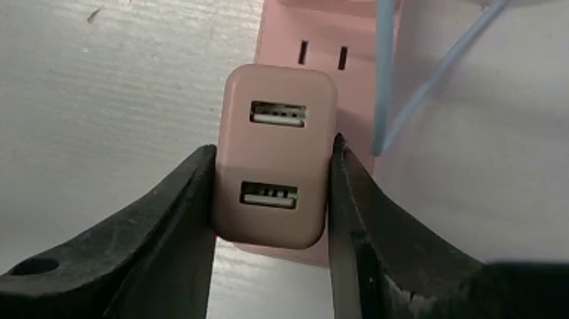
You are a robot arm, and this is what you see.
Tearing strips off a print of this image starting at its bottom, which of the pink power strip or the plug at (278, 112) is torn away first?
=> the plug
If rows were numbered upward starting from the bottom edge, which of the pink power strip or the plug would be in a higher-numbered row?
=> the pink power strip
